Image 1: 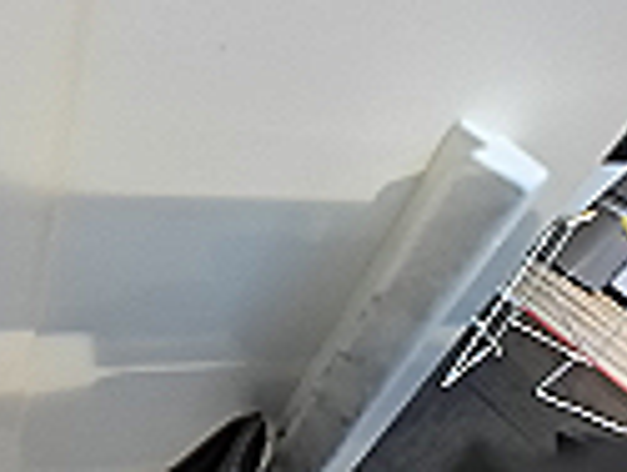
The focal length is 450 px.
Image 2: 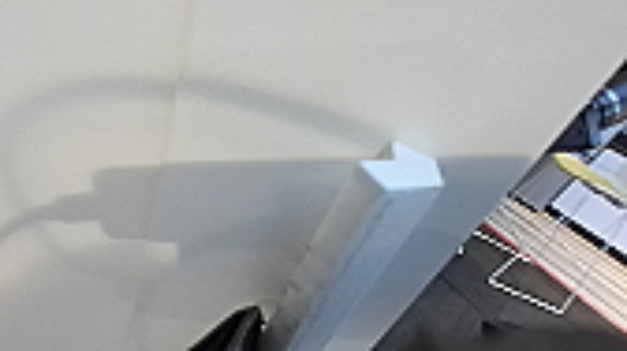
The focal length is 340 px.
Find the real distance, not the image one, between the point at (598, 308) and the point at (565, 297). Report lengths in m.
It comes to 0.25 m.
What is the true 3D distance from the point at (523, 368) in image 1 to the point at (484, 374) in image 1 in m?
roughly 0.31 m
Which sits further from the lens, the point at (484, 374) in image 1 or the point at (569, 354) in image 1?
The point at (569, 354) in image 1 is the more distant one.
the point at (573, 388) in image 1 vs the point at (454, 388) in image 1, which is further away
The point at (573, 388) in image 1 is farther.
